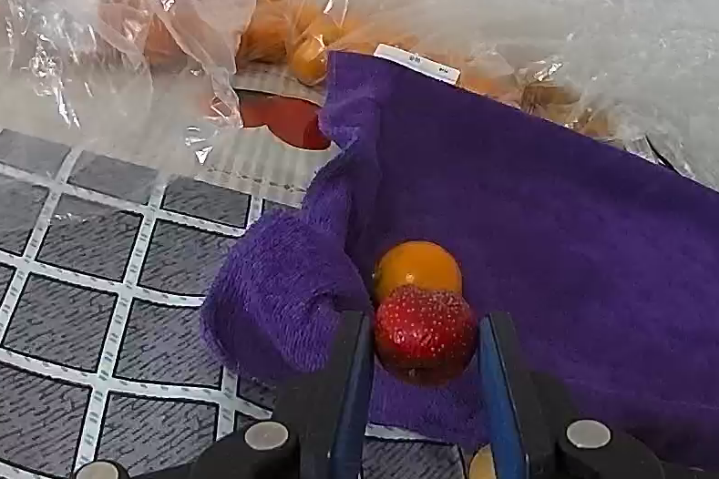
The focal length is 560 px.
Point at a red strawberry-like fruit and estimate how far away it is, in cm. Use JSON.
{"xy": [425, 336], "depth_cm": 11.1}
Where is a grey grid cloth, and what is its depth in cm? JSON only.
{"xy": [56, 300], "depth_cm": 16.3}
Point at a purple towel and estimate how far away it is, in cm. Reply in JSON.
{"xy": [642, 287], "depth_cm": 29.3}
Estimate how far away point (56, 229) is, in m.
0.183
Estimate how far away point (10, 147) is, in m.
0.192
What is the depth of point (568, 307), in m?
0.257
